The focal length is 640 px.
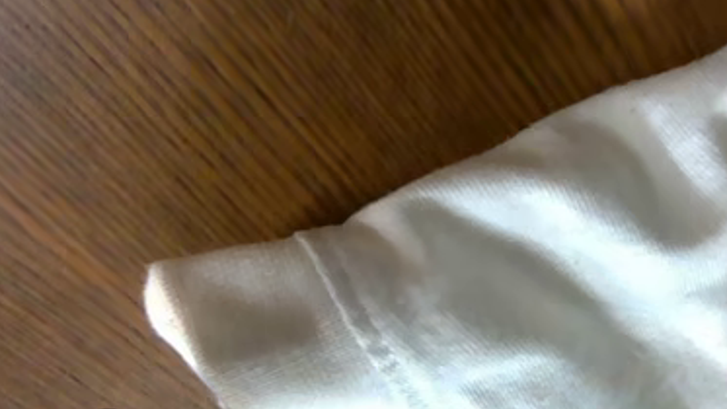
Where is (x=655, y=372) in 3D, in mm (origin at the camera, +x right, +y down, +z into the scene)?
(49, 28, 101)

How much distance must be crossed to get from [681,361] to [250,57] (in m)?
0.083

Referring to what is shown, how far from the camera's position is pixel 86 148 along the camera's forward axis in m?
0.101

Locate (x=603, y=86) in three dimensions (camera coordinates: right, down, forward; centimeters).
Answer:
(3.4, -1.7, 8.7)

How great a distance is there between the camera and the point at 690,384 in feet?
0.330

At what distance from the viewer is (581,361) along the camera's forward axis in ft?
0.327

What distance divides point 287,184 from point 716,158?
0.063 m

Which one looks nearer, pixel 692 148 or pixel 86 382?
pixel 692 148

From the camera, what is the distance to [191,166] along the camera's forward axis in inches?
3.96

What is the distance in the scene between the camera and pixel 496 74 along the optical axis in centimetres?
8.8

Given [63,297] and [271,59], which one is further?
[63,297]

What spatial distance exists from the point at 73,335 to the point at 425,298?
6.6 centimetres

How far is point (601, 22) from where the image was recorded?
83mm

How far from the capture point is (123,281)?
11.2 cm

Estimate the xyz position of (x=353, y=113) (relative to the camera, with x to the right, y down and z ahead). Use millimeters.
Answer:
(-1, -13, 93)

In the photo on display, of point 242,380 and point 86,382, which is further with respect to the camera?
point 86,382

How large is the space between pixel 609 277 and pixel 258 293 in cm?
5.5

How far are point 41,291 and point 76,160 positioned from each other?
28 mm

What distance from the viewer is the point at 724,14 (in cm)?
8.0

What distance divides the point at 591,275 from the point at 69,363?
0.312 ft

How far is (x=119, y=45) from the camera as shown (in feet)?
0.305
